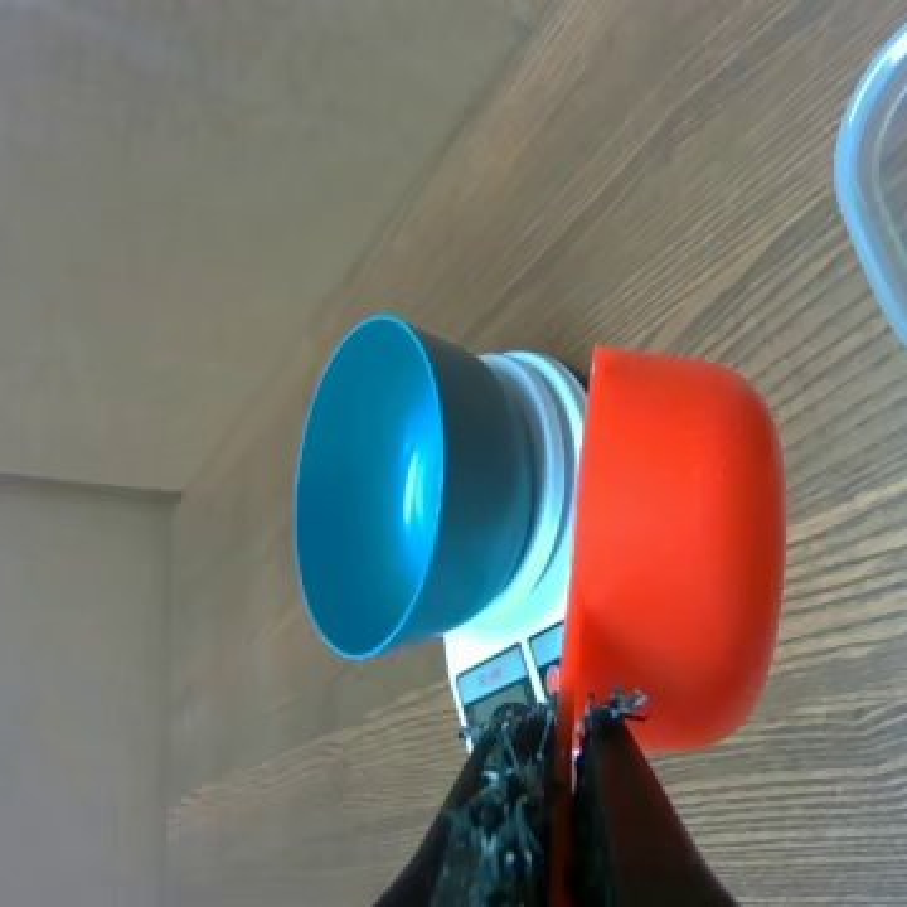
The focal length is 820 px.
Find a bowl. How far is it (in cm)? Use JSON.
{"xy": [414, 487], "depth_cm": 47.8}
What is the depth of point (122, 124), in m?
0.54
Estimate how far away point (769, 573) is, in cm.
10.8
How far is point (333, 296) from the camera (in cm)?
72.9
